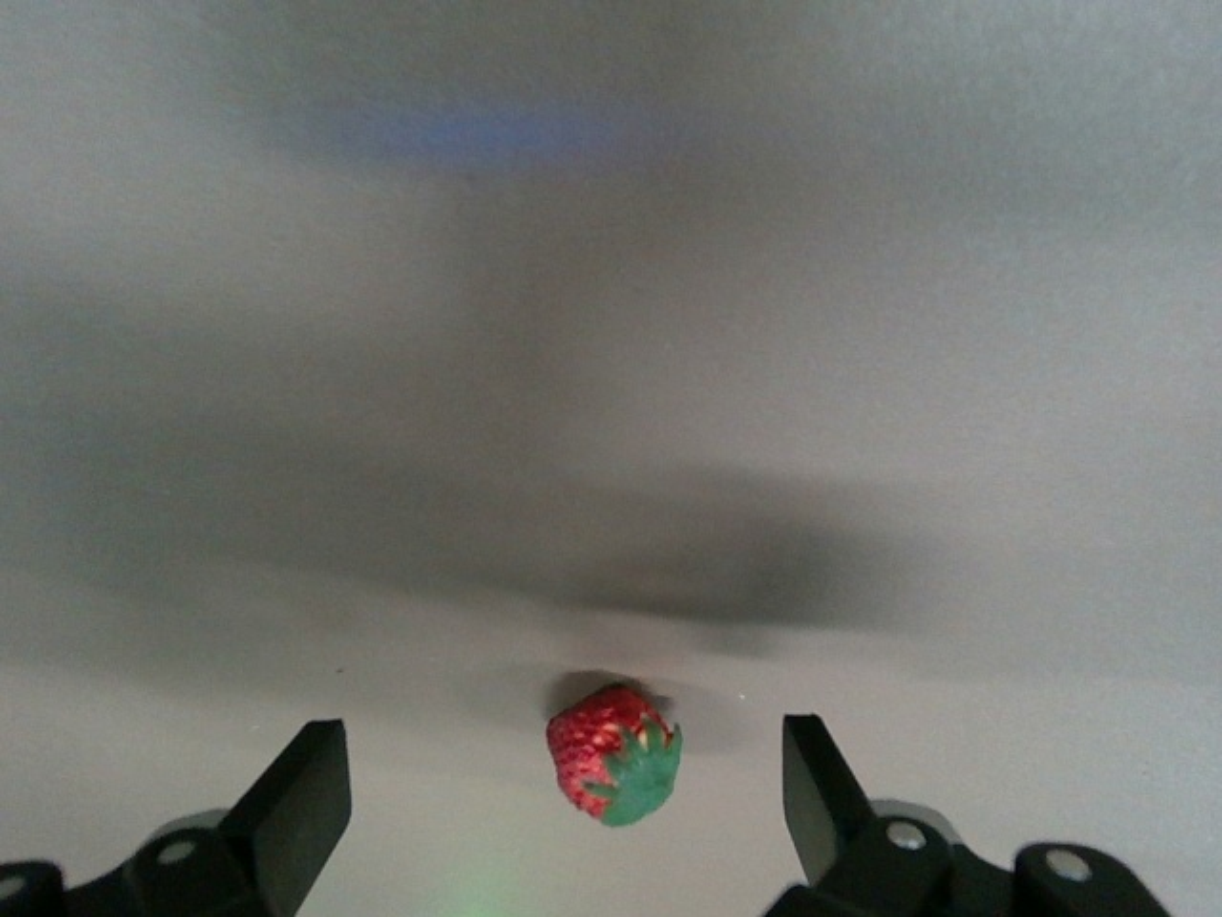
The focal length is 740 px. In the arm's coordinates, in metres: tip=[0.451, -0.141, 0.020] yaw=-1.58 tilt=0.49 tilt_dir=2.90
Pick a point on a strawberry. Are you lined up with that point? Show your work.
Strawberry: at (613, 746)
Going straight down, the gripper lands at: (584, 638)
Offset right in the picture ≈ 0.009 m
Offset up in the picture ≈ -0.018 m
Picture right, in the arm's axes = (cos(yaw), sin(yaw)) = (cos(-1.58), sin(-1.58)) = (-0.009, -1.000)
Picture up, in the arm's axes = (-sin(yaw), cos(yaw)) = (1.000, -0.009)
Move = offset right × picture right + offset up × picture up = 0.009 × (-0.009, -1.000) + (-0.018) × (1.000, -0.009) = (-0.018, -0.009) m
Target = tip + move = (0.451, -0.141) + (-0.018, -0.009) = (0.433, -0.150) m
Distance to move = √((-0.018)² + (-0.009)²) = 0.02012 m
Lined up (within 0.02 m)? 0.02012 ≥ 0.02, so no
